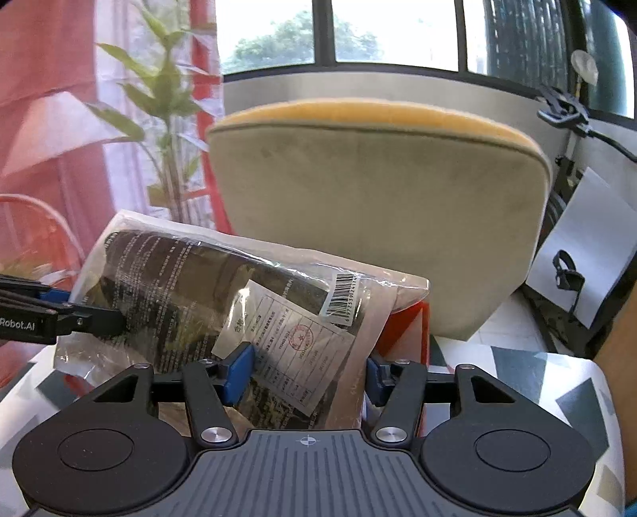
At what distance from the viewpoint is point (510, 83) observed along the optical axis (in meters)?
1.008

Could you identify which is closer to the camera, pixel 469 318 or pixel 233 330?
pixel 233 330

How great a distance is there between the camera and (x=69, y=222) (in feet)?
1.423

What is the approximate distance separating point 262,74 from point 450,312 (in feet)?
5.259

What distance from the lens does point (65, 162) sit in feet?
1.268

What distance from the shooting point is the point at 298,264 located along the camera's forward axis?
5.73 inches

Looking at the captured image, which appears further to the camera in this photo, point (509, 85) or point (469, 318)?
point (509, 85)

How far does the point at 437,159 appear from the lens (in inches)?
9.01

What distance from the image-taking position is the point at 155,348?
0.536ft

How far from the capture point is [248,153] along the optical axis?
0.989 feet

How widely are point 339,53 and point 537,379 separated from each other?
65.46 inches

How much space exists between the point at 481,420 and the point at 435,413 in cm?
30.8

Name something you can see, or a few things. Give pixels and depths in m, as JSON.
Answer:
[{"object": "bag", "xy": [191, 286], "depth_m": 0.162}, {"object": "red box", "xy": [406, 330], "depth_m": 0.302}]

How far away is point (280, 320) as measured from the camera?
0.134m

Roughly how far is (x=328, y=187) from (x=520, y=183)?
0.197m

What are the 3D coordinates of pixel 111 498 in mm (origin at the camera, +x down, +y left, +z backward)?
(38, 33, -33)

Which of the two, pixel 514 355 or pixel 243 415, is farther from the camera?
pixel 514 355

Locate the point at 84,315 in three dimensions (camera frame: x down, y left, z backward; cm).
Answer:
(2.4, 14.3, -15.5)
